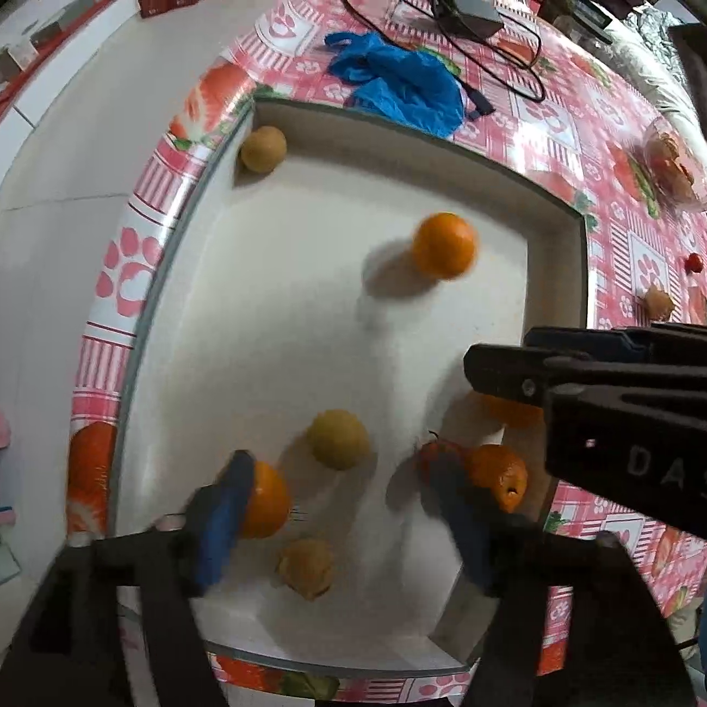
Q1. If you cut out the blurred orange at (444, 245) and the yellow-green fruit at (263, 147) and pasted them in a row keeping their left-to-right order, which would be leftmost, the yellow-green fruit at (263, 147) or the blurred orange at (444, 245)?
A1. The yellow-green fruit.

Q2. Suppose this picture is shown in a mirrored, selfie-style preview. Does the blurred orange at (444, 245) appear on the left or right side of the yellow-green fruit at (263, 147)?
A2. Left.

